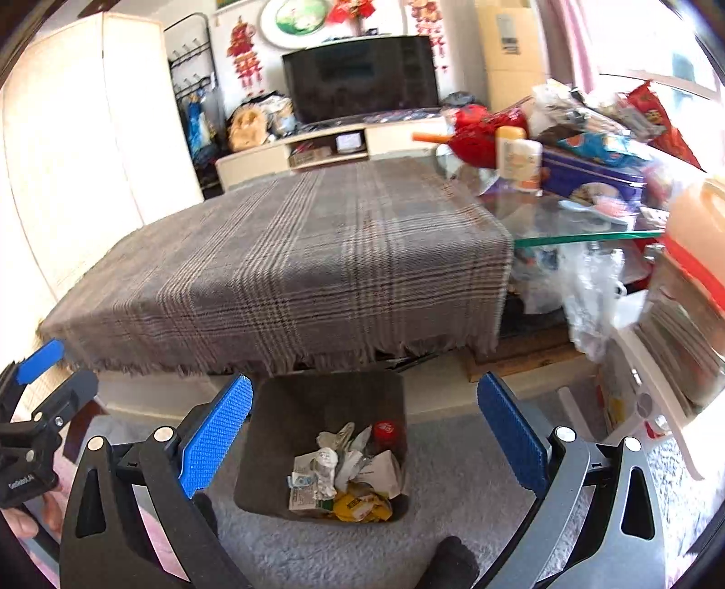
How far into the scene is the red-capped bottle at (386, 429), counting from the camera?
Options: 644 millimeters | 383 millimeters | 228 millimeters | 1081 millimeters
383 millimeters
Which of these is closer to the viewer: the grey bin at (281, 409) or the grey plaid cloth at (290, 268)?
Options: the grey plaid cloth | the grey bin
the grey plaid cloth
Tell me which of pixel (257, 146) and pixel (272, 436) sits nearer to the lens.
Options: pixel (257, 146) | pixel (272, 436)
pixel (272, 436)
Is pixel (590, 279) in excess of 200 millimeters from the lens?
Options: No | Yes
Yes
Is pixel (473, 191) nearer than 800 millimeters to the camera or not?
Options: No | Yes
Yes
